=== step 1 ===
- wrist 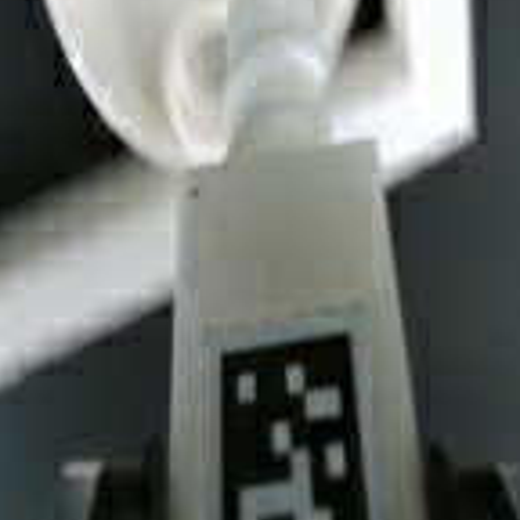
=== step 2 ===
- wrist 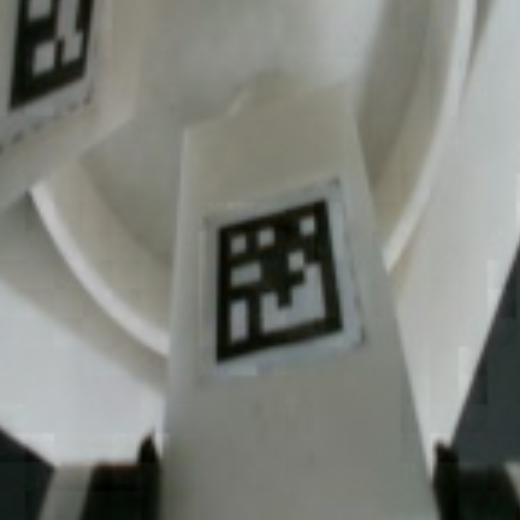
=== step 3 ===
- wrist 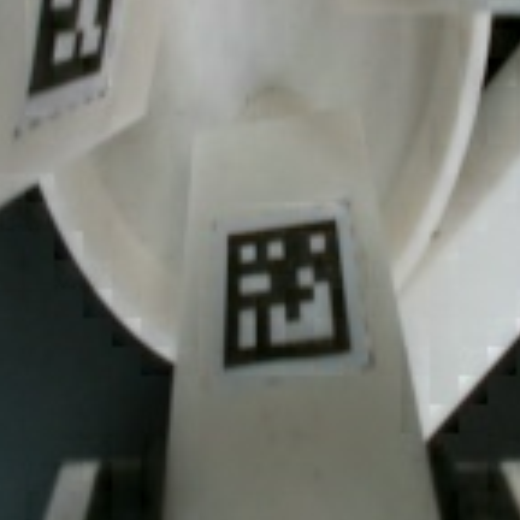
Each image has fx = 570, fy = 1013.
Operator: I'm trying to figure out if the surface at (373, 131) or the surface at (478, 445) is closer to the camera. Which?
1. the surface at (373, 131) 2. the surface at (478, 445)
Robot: 1
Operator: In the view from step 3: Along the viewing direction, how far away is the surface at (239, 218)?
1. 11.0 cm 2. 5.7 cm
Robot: 1
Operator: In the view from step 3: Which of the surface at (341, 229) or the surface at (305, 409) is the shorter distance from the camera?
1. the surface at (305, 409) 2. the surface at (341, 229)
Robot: 1
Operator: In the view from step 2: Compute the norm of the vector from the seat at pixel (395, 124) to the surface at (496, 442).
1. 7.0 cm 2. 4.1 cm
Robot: 1
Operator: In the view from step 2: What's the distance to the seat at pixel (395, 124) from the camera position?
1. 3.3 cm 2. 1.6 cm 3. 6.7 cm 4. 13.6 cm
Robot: 4
